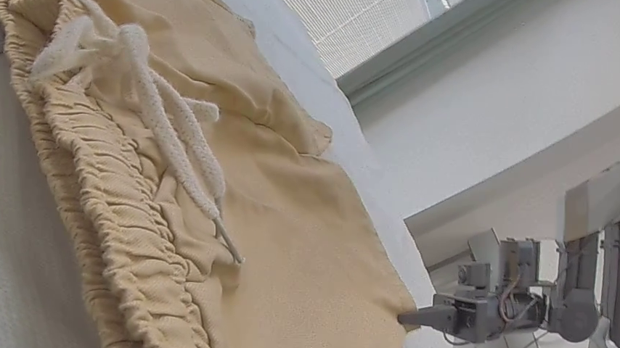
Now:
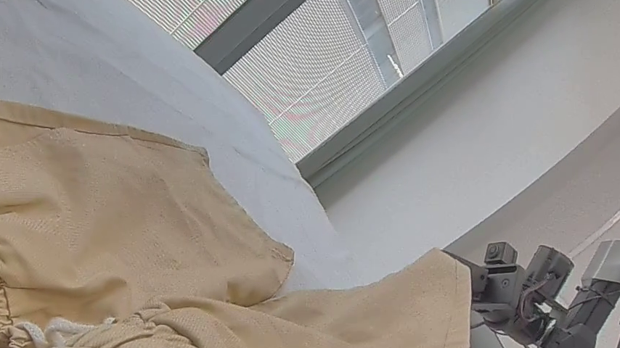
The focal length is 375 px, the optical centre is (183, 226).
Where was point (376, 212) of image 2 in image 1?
[409, 141]
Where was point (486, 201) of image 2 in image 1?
[522, 144]
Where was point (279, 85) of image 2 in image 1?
out of view
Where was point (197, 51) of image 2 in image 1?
out of view
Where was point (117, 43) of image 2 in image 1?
out of view
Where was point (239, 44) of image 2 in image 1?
out of view
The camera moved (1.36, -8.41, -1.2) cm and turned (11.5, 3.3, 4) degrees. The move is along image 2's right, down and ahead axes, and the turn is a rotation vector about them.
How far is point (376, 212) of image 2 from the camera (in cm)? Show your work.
In image 1: (409, 141)
Lens distortion: too large to triangulate
Depth by eye ≈ 201.6 cm
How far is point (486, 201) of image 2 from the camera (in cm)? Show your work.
In image 1: (522, 144)
Lens distortion: too large to triangulate
Depth by eye ≈ 164.5 cm
